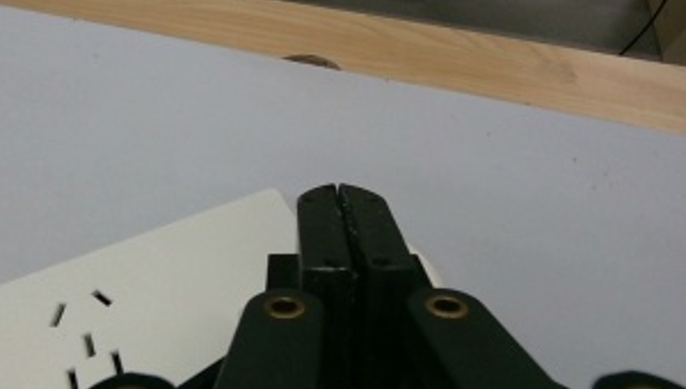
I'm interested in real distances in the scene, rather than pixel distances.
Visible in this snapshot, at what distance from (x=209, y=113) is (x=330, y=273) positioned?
19.0 cm

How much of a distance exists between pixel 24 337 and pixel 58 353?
0.01 m

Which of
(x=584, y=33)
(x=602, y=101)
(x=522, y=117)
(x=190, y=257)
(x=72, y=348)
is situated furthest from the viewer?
(x=584, y=33)

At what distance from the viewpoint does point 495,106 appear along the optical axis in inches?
10.30

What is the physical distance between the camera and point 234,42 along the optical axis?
327mm

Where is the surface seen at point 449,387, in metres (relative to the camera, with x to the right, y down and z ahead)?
(0.012, 0.023, 0.060)

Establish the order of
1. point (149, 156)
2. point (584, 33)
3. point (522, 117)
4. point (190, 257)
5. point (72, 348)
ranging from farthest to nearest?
point (584, 33) → point (522, 117) → point (149, 156) → point (190, 257) → point (72, 348)

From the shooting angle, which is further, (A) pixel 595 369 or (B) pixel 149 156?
(B) pixel 149 156

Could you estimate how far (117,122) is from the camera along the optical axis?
23.9cm

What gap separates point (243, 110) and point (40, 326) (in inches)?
5.56

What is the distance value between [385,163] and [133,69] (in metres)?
0.15

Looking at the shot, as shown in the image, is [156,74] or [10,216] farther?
[156,74]

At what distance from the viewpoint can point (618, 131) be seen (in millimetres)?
254

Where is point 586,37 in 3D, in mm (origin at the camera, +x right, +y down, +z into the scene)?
(692, -450, 1492)

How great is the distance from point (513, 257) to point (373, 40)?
19.2 centimetres

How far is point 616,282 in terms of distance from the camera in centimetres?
19.6

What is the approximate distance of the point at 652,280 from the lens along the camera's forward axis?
198 millimetres

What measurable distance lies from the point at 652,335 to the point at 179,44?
0.872ft

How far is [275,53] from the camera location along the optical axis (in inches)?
12.61

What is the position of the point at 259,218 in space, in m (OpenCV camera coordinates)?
(-0.030, 0.008, 0.175)

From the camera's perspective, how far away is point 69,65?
268 mm

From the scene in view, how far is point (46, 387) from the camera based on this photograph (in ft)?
0.43

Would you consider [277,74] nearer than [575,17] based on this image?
Yes
